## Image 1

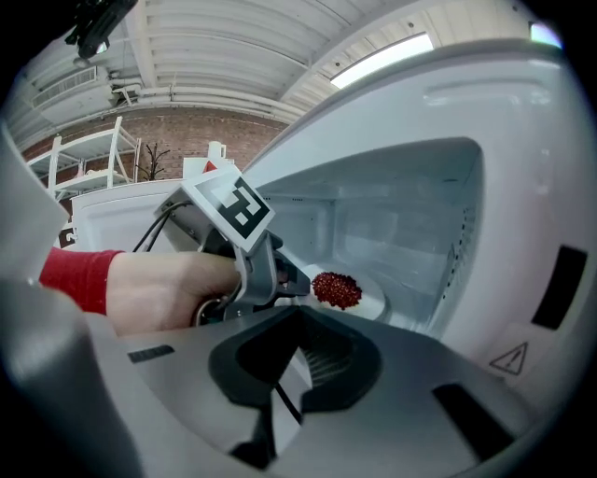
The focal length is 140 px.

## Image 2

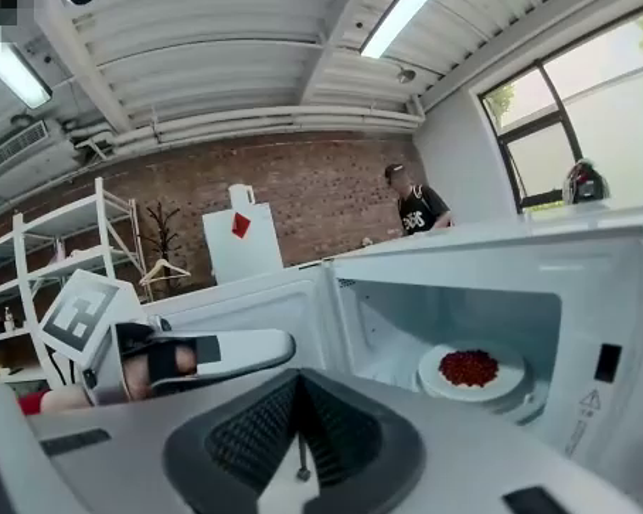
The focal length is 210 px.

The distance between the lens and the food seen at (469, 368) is 241 mm.
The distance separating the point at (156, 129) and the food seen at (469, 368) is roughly 2329 mm.
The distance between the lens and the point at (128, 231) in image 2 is 1540 mm.
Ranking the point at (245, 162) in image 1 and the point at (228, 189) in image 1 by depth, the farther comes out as the point at (245, 162) in image 1.
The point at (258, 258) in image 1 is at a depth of 95 mm.
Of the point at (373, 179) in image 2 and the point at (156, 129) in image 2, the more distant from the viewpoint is the point at (373, 179) in image 2.
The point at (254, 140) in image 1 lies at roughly 1787 mm from the camera.
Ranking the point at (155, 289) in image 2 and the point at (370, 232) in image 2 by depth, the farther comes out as the point at (370, 232) in image 2.
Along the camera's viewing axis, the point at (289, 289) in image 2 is 281 mm out.
